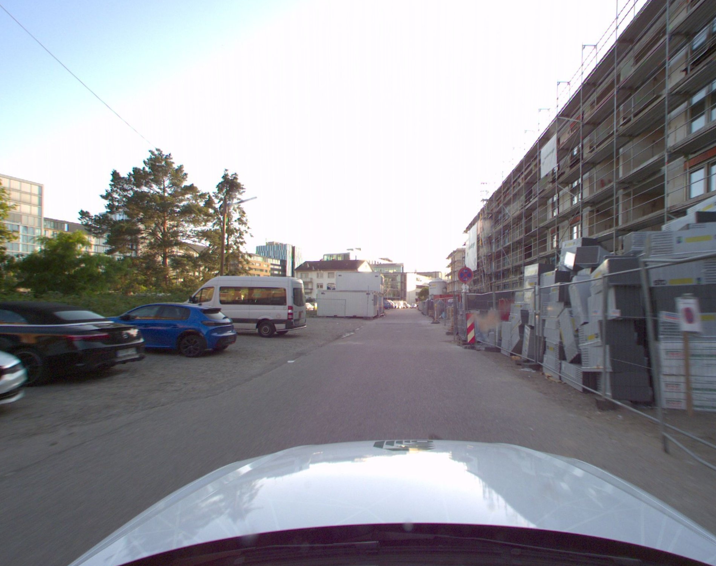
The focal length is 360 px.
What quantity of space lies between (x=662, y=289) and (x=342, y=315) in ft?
115

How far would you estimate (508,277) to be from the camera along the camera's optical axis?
33906mm

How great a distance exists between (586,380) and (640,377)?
939 millimetres

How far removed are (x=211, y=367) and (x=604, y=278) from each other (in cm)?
857

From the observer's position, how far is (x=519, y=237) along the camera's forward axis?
28009mm

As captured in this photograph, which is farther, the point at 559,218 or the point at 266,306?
the point at 559,218

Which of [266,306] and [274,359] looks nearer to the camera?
[274,359]

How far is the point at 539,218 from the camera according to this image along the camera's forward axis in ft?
78.0

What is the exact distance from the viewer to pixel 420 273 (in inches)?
2224

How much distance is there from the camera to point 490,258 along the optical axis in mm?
40671

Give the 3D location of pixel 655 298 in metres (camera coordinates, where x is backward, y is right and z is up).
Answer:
(-4.95, 4.42, -0.23)

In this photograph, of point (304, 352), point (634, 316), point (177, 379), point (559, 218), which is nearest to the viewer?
point (634, 316)

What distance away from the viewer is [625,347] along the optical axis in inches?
197

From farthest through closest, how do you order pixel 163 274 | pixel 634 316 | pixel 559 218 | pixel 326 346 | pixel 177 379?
1. pixel 163 274
2. pixel 559 218
3. pixel 326 346
4. pixel 177 379
5. pixel 634 316

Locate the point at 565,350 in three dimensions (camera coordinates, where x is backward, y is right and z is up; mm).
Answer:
(-6591, 4023, -1298)

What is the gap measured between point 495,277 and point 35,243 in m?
37.2

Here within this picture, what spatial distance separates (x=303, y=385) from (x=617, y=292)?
221 inches

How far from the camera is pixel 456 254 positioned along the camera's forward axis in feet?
235

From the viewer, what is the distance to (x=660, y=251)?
5.01 m

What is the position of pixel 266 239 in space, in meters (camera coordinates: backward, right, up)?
(-28.42, -6.63, 3.15)

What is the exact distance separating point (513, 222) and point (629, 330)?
28507 mm

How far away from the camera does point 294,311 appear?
52.9ft

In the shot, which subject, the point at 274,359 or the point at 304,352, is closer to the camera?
the point at 274,359
